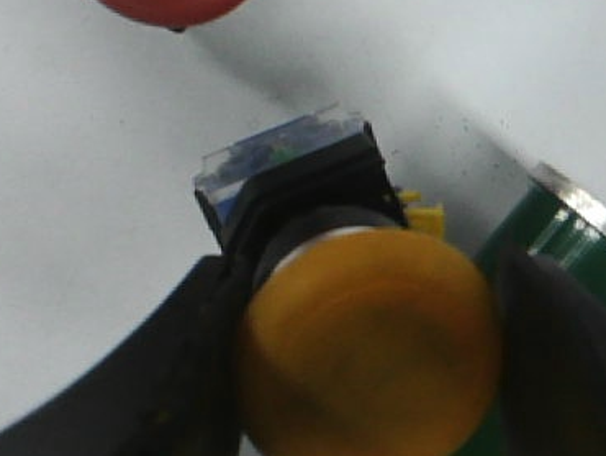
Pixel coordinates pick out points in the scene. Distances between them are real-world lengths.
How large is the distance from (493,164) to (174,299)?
15.4 centimetres

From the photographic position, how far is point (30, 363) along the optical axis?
9.45 inches

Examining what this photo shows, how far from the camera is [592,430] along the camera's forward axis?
89mm

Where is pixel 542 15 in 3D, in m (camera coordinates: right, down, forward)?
(0.071, -0.063, 0.229)

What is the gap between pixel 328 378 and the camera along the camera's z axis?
0.109 m

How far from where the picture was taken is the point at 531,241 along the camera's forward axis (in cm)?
17.8

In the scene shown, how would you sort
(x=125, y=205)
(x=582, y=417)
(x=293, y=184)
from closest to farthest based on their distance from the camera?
(x=582, y=417) → (x=293, y=184) → (x=125, y=205)

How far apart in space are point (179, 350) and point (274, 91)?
0.139 m

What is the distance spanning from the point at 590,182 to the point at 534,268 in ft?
0.481

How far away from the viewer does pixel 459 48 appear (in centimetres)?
22.9

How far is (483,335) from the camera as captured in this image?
0.113 meters

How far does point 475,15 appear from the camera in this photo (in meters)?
0.226

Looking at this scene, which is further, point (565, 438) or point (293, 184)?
point (293, 184)

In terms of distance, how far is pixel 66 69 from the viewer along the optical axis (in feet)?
0.706

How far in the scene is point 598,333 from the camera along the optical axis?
94mm

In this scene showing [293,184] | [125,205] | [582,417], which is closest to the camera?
[582,417]

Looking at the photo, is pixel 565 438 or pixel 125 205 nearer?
pixel 565 438

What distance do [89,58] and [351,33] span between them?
7.1cm

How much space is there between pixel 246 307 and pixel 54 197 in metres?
0.124

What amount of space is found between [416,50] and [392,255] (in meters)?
0.132

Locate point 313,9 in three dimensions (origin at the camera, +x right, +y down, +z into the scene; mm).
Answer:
(3, -61, 219)

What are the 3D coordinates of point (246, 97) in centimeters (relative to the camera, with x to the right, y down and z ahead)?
(-1.6, -3.6, 22.4)
